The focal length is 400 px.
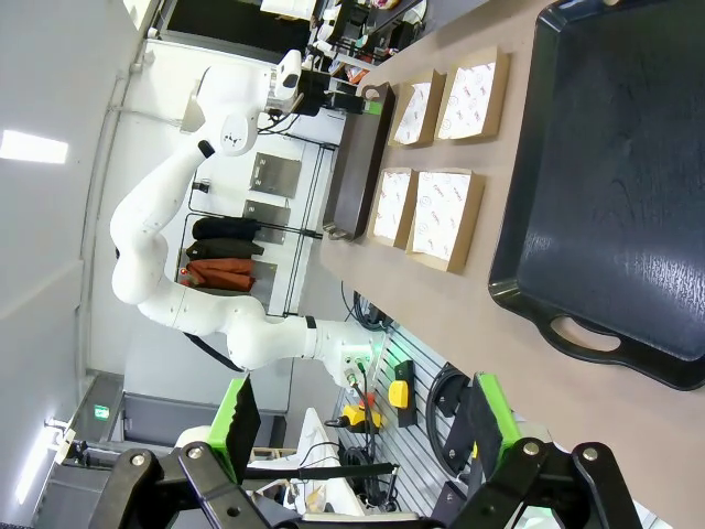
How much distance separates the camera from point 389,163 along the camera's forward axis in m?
0.839

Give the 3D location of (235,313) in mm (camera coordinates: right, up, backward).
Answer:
(-301, -100, -982)

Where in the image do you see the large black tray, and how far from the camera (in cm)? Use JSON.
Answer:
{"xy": [617, 177], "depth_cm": 32.0}

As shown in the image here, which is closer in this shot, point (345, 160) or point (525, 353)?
point (525, 353)

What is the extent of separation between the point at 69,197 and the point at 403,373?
313.7 centimetres

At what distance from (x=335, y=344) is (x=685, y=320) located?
2.879 feet

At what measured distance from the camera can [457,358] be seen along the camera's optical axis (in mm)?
527

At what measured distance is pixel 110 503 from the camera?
0.229 feet

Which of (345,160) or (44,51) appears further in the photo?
(44,51)

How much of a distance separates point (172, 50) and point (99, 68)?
105.2 cm

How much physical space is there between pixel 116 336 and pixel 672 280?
4.550 meters

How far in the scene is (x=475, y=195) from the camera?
0.530 m

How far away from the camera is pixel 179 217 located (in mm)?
3731

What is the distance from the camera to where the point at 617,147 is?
0.321 meters

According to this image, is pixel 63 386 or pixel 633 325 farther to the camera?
pixel 63 386

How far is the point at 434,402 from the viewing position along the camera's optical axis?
768 millimetres

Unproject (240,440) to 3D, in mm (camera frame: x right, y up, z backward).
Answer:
(-35, -51, -112)

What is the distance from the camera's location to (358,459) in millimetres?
965
